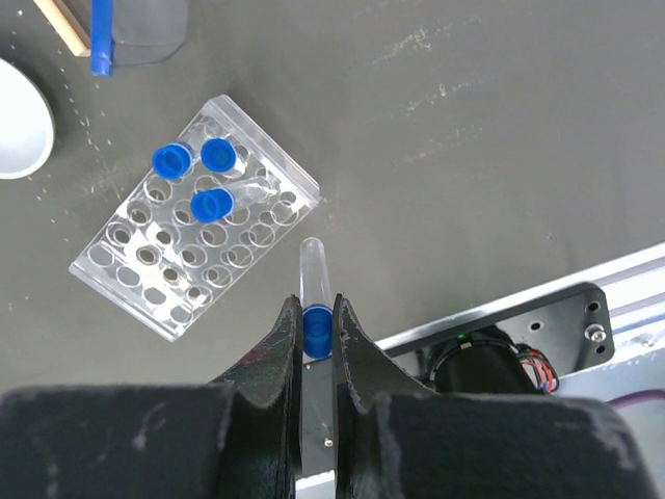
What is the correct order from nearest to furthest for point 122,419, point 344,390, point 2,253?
point 122,419 < point 344,390 < point 2,253

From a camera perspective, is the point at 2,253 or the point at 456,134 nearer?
the point at 456,134

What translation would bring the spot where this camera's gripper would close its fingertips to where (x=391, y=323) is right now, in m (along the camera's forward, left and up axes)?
(0.147, -0.046, -0.031)

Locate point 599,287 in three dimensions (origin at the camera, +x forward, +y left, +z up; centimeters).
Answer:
(27.7, -18.4, -2.4)

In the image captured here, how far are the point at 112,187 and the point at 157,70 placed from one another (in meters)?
0.078

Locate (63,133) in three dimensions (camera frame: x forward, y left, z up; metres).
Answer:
(0.236, 0.157, 0.070)

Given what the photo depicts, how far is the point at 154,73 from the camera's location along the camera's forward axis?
222 mm

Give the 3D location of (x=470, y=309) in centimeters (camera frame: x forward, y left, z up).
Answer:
(29.2, -9.9, -4.0)

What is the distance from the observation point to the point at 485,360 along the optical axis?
0.268 meters

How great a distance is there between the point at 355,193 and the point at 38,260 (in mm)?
218

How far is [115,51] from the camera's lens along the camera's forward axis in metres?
0.217

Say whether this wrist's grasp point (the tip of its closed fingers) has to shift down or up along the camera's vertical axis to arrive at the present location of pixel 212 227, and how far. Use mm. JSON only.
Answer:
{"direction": "up", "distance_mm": 35}

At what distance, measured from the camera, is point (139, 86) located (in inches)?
8.87

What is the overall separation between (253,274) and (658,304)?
0.953 feet

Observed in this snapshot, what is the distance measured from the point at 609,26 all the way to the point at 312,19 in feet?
0.519

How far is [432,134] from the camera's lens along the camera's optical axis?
23.8 cm

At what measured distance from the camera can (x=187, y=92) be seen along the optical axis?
227 mm

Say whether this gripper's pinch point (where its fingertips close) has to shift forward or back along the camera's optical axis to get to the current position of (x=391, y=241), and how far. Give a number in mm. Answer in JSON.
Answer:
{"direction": "forward", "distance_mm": 119}

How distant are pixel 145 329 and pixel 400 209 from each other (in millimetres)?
202

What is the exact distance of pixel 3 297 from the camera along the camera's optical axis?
28.4 centimetres

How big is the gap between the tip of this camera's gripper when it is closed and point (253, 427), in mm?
113

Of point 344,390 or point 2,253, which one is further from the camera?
point 2,253

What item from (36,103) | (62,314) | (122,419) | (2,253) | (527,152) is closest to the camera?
(122,419)

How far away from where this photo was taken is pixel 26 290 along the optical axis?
282 millimetres

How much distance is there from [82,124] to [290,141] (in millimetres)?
121

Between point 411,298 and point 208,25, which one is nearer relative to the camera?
point 208,25

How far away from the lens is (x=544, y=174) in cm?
24.9
